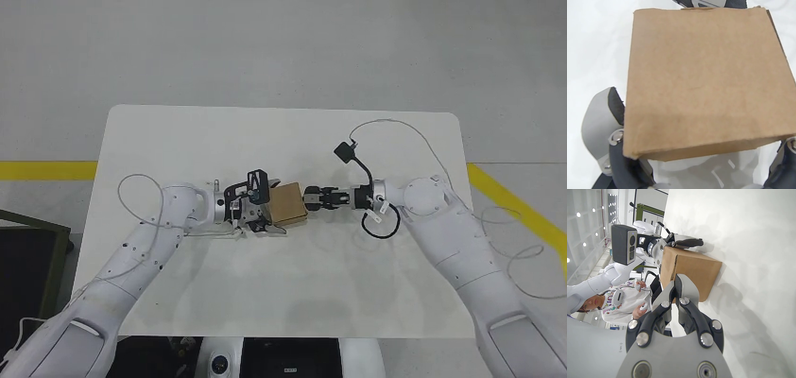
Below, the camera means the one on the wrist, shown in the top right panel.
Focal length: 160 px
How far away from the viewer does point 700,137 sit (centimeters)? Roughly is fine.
The camera is 6cm from point 700,137.

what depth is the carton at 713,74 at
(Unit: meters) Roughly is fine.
Its depth is about 0.08m.

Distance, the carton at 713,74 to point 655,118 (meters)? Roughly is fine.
Straight line: 0.03m.

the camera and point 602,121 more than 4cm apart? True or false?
true

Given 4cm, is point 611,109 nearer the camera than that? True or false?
false

